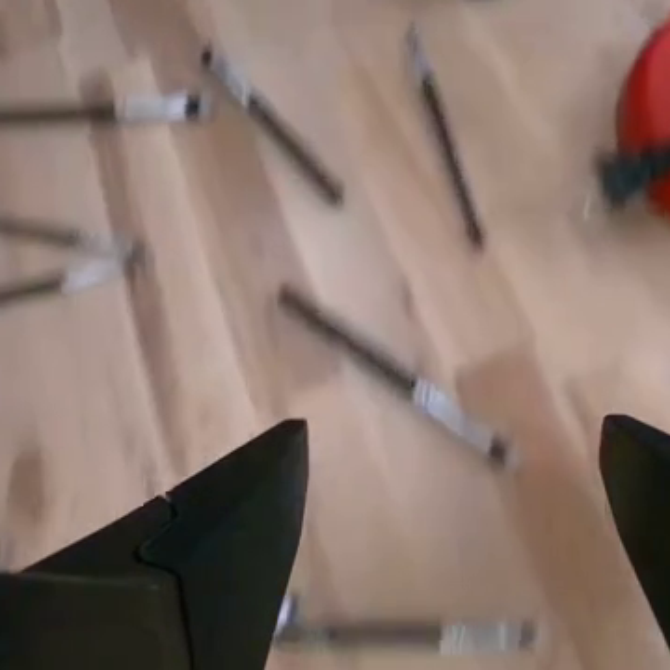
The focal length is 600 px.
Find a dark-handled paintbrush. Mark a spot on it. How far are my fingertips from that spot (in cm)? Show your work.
Where the fingertips would meet: at (467, 438), depth ≈ 10.9 cm
Dark-handled paintbrush: at (430, 399), depth ≈ 26.8 cm
Forward = object depth - fingertip depth = 26.8 - 10.9 = 15.9 cm
Right of the fingertips ≈ -0.1 cm
Down from the fingertips ≈ 1.0 cm
Total distance = sqrt(forward^2 + right^2 + down^2) = sqrt(15.9^2 + (-0.1)^2 + 1.0^2) = 15.9 cm
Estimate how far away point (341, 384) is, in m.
0.277
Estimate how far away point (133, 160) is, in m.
0.330
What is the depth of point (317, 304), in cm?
29.2
